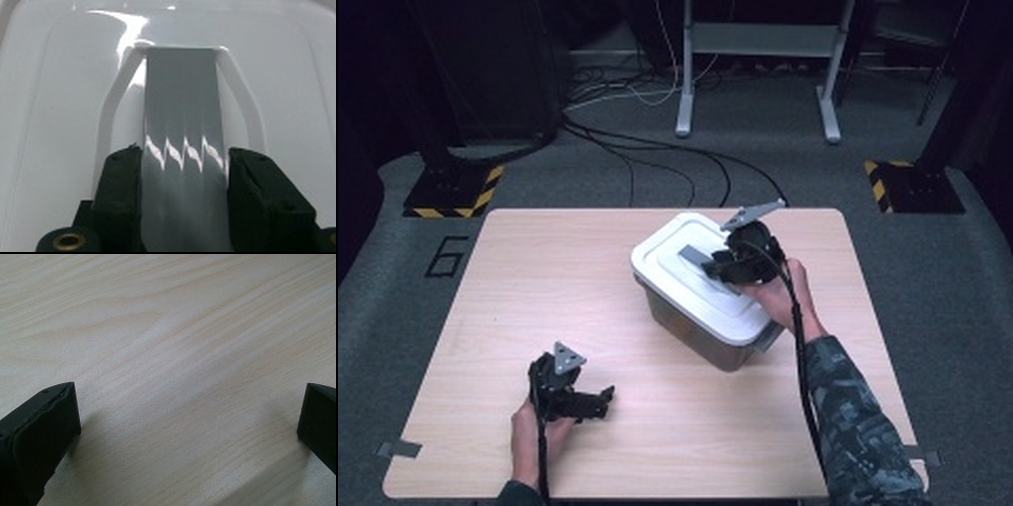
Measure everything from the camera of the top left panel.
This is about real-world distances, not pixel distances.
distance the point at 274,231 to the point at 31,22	0.14m
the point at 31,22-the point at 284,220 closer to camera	the point at 284,220
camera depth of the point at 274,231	0.07m
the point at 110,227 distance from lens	0.07m
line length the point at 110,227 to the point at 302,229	0.04m
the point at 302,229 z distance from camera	0.07m
